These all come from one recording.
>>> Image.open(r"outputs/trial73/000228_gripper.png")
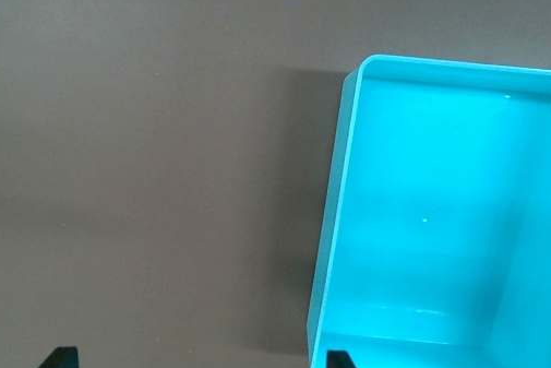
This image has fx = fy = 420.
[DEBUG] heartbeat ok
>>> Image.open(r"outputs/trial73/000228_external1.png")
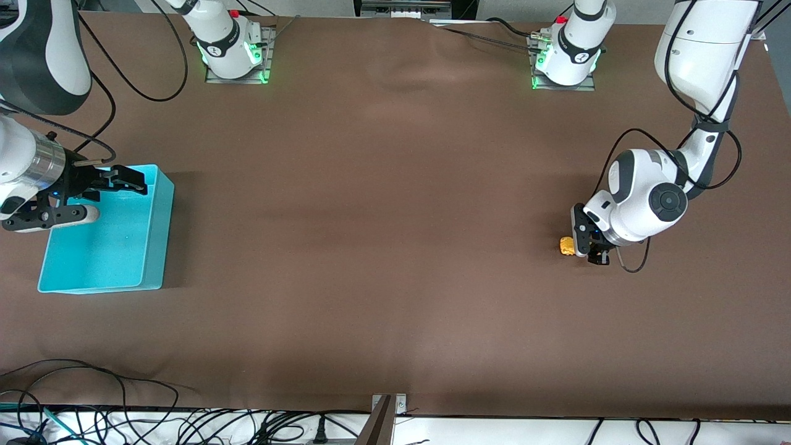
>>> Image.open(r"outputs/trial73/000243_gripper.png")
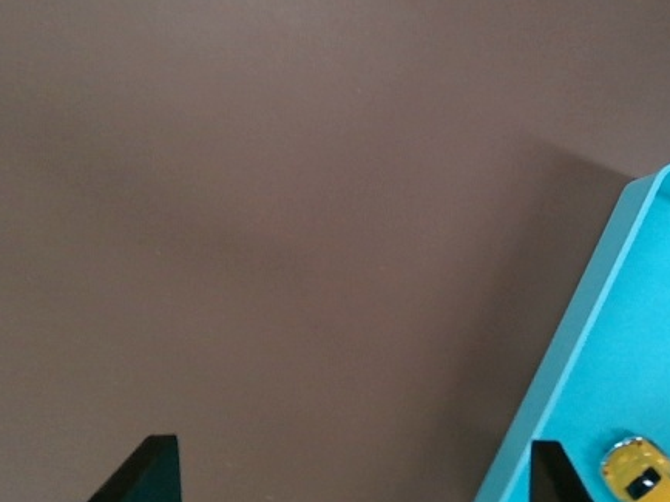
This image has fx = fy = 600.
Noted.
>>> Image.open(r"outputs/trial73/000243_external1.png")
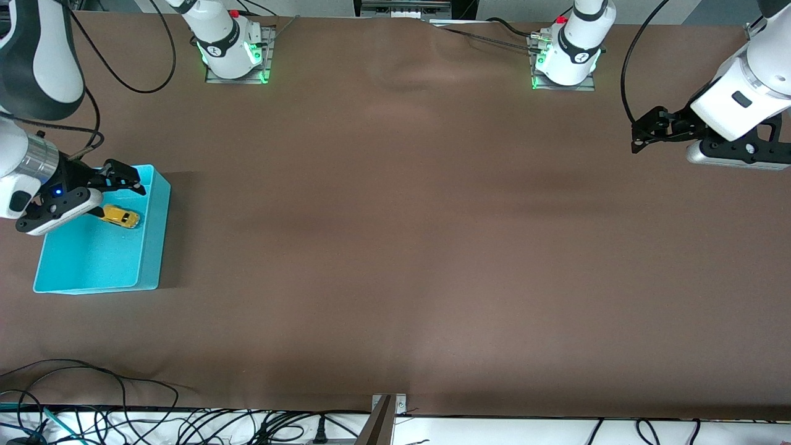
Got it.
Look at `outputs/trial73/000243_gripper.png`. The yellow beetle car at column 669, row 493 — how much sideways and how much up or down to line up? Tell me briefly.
Just 0.196 m to the right and 0.142 m down.
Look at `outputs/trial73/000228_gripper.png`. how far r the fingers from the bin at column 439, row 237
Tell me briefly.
The fingertips are 0.390 m from the bin at column 439, row 237.
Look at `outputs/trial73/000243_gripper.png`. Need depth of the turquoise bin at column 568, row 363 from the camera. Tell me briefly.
0.333 m from the camera.
